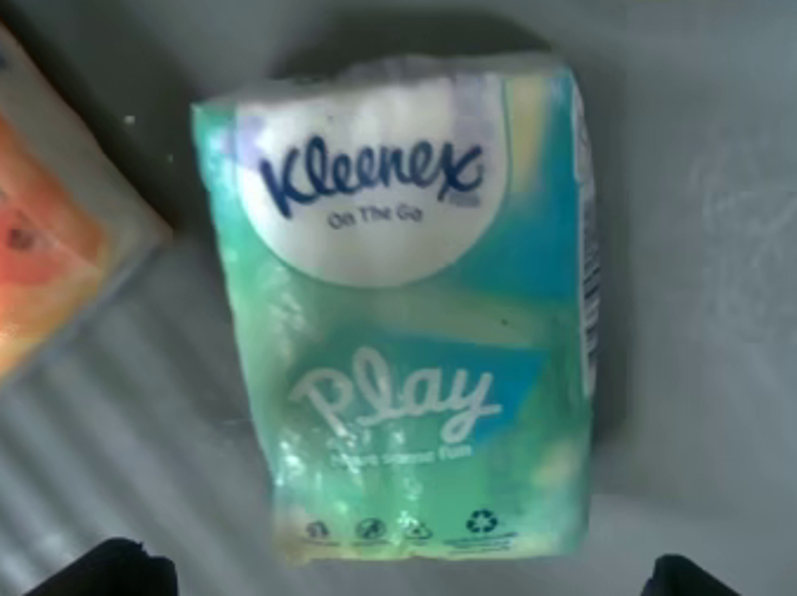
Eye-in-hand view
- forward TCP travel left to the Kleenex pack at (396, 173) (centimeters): 2.8
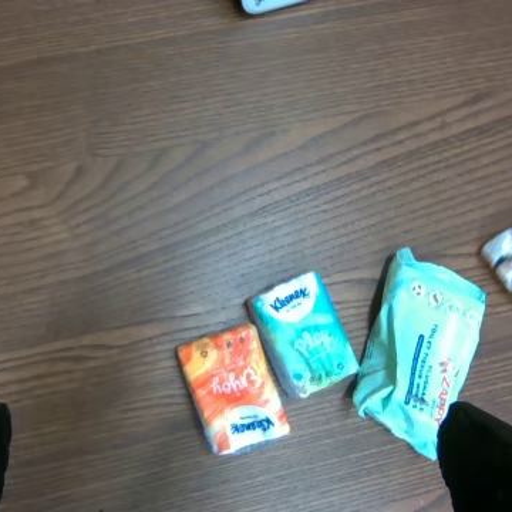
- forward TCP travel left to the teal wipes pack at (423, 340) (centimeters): 18.7
